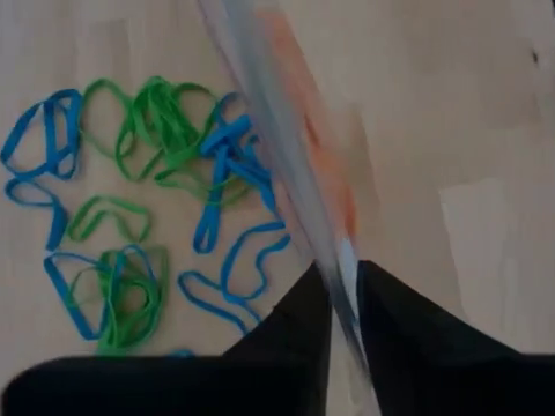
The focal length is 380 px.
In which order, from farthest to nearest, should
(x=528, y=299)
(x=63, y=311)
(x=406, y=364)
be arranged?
1. (x=63, y=311)
2. (x=528, y=299)
3. (x=406, y=364)

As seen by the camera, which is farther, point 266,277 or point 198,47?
point 198,47

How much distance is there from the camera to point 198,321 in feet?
0.88

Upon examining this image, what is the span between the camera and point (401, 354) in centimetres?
6.6

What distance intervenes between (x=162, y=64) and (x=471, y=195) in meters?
0.26

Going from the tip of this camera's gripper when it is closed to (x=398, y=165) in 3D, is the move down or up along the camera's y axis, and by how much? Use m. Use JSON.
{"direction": "up", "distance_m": 0.051}

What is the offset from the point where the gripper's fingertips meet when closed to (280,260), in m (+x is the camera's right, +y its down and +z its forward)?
(-0.018, 0.017, 0.159)

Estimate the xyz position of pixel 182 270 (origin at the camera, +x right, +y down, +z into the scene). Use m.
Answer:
(-0.068, 0.045, 0.276)

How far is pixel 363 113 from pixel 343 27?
0.240 feet

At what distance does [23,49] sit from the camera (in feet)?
1.06

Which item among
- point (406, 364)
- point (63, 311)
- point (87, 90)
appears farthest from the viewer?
point (87, 90)

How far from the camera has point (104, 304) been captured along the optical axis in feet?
0.90

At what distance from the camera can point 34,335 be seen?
0.28 metres

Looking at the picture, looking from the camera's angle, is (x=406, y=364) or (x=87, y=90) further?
(x=87, y=90)

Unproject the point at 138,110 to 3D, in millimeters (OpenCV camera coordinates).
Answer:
(-104, -74, 293)

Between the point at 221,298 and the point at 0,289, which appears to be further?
the point at 0,289

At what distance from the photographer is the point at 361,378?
247mm

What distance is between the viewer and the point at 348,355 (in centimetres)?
25.0

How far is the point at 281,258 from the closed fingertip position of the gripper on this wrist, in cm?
16.1

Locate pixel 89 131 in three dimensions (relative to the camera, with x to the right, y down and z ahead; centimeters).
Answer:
(-14.5, -6.0, 30.4)

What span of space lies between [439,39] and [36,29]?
32.6 centimetres

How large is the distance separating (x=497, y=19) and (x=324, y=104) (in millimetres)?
150

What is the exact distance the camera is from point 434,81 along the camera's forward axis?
0.891 ft

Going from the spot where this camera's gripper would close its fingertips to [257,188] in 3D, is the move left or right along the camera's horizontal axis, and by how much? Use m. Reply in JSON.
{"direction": "left", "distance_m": 0.035}

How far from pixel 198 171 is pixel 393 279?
21.9 centimetres

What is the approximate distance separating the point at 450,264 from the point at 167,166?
0.712 ft

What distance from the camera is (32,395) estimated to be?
0.04m
